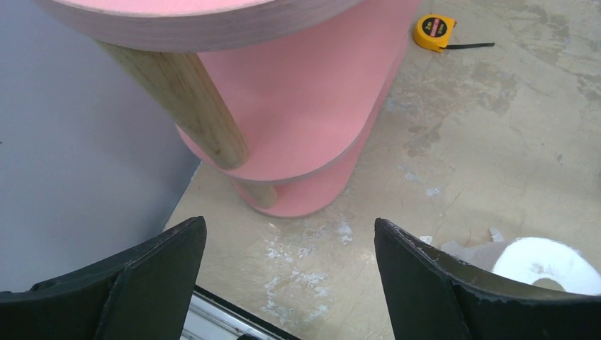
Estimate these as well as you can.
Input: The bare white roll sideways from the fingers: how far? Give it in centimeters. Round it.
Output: right 23
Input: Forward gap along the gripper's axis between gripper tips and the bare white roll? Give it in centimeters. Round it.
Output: 6
